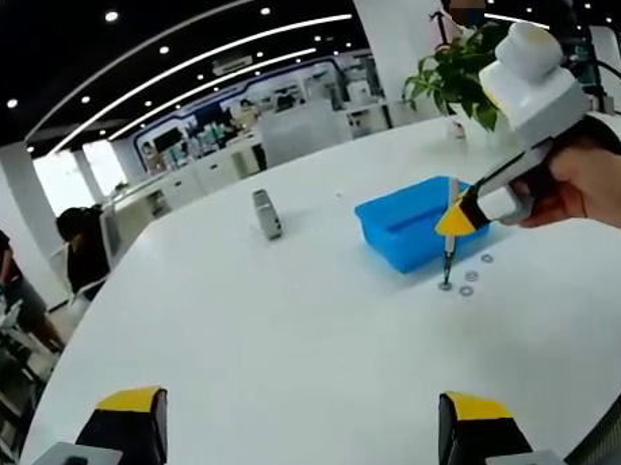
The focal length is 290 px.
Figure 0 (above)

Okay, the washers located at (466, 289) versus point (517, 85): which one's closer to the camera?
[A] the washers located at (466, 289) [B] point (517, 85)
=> [B]
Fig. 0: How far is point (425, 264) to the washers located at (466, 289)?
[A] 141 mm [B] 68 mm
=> [B]
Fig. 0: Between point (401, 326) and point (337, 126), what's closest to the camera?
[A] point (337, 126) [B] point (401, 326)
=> [B]
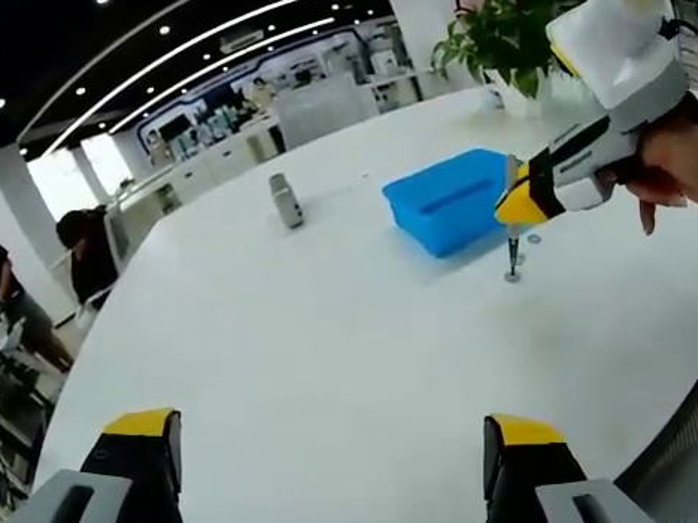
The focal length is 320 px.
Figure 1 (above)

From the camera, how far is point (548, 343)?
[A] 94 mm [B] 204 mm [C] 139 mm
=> [B]
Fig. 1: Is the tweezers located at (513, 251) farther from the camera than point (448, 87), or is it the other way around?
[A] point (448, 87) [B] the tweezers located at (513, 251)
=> [A]
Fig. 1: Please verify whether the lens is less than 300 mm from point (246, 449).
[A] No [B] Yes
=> [B]
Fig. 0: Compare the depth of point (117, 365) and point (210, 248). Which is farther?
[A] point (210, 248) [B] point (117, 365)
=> [A]
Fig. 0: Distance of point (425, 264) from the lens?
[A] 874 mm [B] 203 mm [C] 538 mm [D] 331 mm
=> [D]
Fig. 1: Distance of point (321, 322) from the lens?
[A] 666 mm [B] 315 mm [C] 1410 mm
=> [B]
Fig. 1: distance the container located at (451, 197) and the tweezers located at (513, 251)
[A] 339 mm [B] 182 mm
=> [B]
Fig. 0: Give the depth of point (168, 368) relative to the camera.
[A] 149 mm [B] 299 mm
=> [B]
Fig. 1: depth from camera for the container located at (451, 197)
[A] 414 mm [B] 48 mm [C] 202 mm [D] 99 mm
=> [A]
